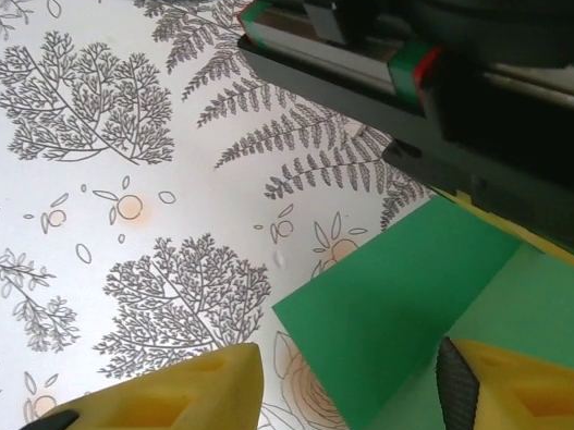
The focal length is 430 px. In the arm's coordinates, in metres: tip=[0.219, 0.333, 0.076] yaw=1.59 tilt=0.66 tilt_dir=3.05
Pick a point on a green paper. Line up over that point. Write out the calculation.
Green paper: at (368, 321)
Where the gripper would land: (338, 335)
Gap right in the image ≈ 0.011 m
Gap up in the image ≈ 0.005 m
Image right, in the arm's axes = (cos(yaw), sin(yaw)) = (cos(1.59), sin(1.59)) = (-0.019, 1.000)
Image up, in the arm's axes = (-sin(yaw), cos(yaw)) = (-1.000, -0.019)
Move = gap right × image right + gap up × image up = 0.011 × (-0.019, 1.000) + 0.005 × (-1.000, -0.019) = (-0.005, 0.011) m
Target = tip + move = (0.219, 0.333) + (-0.005, 0.011) = (0.214, 0.344) m
Length of the move = √((-0.005)² + 0.011²) = 0.012 m
Lined up before the move (within 0.02 m)? 0.012 < 0.02, so yes
